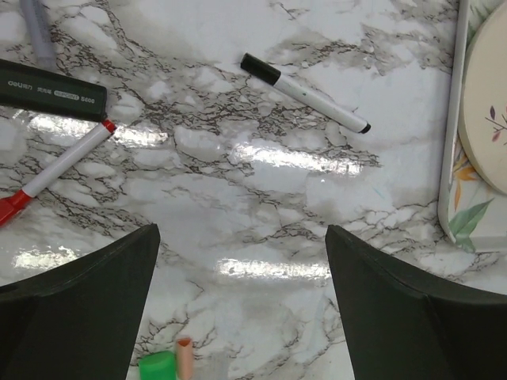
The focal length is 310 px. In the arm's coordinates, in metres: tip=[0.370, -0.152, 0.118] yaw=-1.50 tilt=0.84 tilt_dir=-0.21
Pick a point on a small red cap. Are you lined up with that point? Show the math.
Small red cap: at (11, 205)
Going straight down, the gripper lands at: (209, 207)
Error right in the picture ≈ -0.130 m
Error up in the picture ≈ 0.008 m
Picture right, in the arm's axes = (cos(yaw), sin(yaw)) = (cos(-1.50), sin(-1.50)) = (0.071, -0.997)
Picture up, in the arm's axes = (-sin(yaw), cos(yaw)) = (0.997, 0.071)
Move = error right * picture right + error up * picture up = -0.130 * (0.071, -0.997) + 0.008 * (0.997, 0.071) = (-0.001, 0.130) m
New position = tip + move = (0.370, -0.152) + (-0.001, 0.130) = (0.369, -0.022) m
Length of the move = sqrt((-0.001)^2 + 0.130^2) = 0.130 m
Lined up (within 0.02 m)? 0.130 >= 0.02, so no
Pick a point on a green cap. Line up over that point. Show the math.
Green cap: at (157, 366)
Going straight down, the gripper lands at: (209, 207)
Error right in the picture ≈ -0.043 m
Error up in the picture ≈ -0.119 m
Picture right, in the arm's axes = (cos(yaw), sin(yaw)) = (cos(-1.50), sin(-1.50)) = (0.071, -0.997)
Picture up, in the arm's axes = (-sin(yaw), cos(yaw)) = (0.997, 0.071)
Move = error right * picture right + error up * picture up = -0.043 * (0.071, -0.997) + (-0.119) * (0.997, 0.071) = (-0.122, 0.034) m
New position = tip + move = (0.370, -0.152) + (-0.122, 0.034) = (0.248, -0.118) m
Length of the move = sqrt((-0.122)^2 + 0.034^2) = 0.127 m
Lined up before moving (within 0.02 m)? 0.127 >= 0.02, so no
